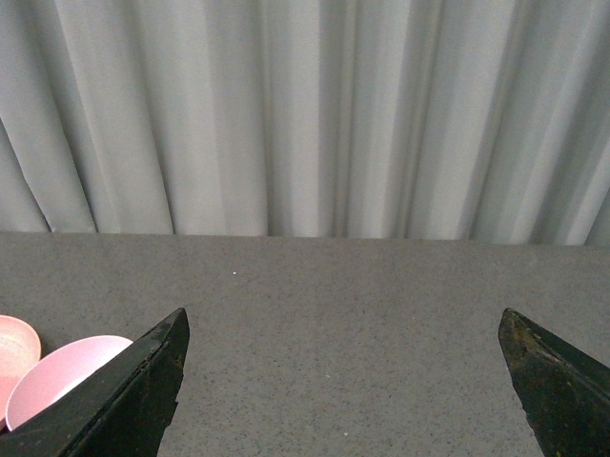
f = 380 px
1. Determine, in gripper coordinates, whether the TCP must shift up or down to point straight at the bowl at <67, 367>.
down
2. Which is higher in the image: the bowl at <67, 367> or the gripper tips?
the gripper tips
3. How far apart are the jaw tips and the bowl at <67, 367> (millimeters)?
~419 mm
